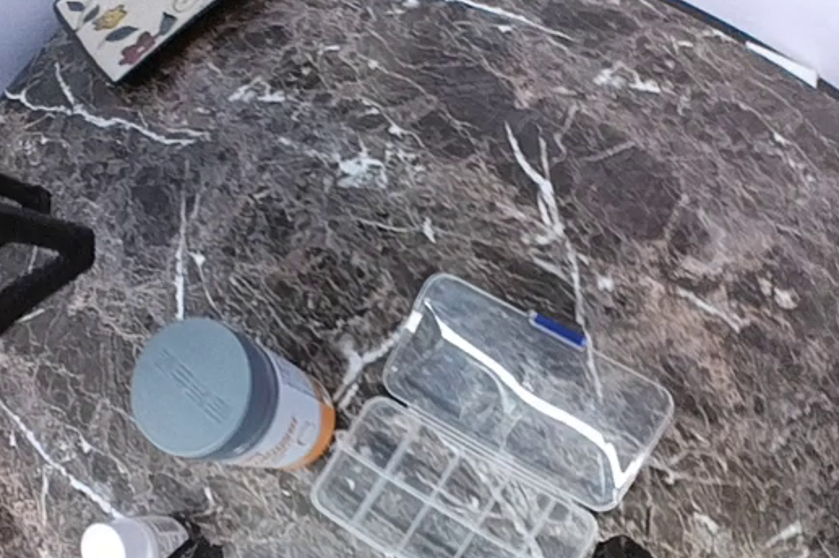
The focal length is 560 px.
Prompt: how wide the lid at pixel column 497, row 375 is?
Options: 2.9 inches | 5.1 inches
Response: 2.9 inches

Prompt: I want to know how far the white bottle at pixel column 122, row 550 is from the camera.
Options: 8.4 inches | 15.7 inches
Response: 8.4 inches

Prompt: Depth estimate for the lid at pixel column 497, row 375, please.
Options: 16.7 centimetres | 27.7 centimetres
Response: 27.7 centimetres

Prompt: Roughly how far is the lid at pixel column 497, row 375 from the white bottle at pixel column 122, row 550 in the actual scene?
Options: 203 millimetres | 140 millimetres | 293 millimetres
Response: 203 millimetres

